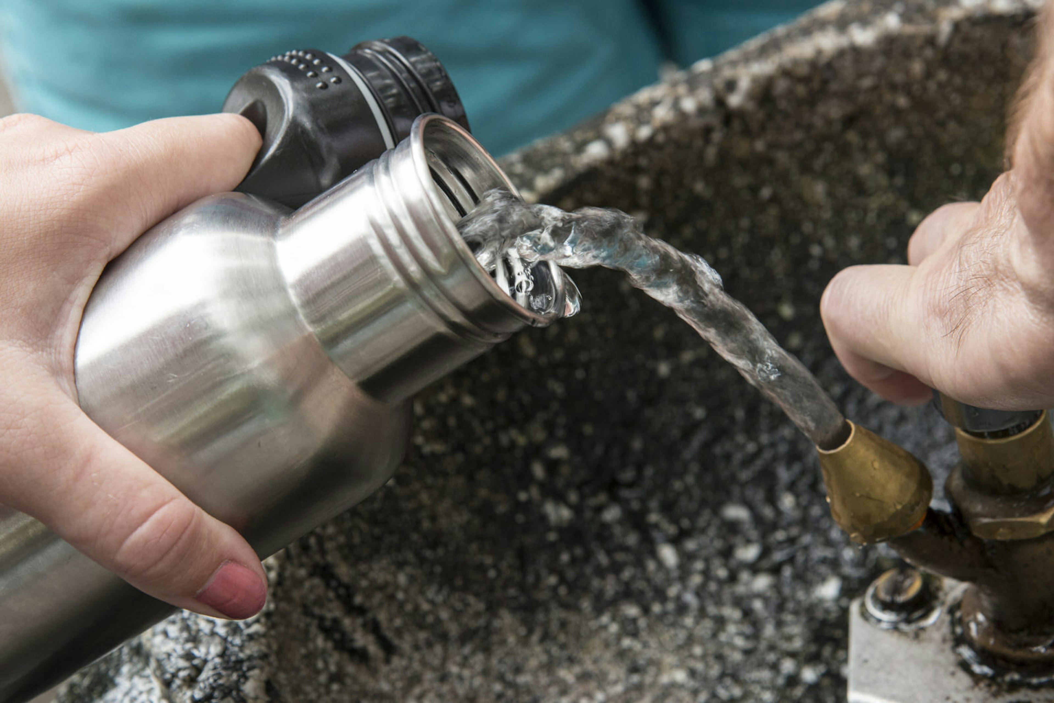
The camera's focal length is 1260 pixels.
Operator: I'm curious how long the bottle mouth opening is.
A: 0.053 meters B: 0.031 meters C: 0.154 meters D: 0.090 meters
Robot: A: 0.053 meters
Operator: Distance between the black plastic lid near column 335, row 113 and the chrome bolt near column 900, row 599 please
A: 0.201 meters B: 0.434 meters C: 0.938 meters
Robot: A: 0.201 meters
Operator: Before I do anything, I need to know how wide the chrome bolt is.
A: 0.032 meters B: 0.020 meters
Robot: B: 0.020 meters
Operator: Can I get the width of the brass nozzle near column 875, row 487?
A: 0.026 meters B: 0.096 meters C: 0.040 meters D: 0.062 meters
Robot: A: 0.026 meters
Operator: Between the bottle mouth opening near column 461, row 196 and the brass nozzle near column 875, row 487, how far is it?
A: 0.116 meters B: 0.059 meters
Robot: A: 0.116 meters
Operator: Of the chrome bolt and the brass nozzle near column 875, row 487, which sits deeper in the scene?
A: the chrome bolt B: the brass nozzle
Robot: A: the chrome bolt
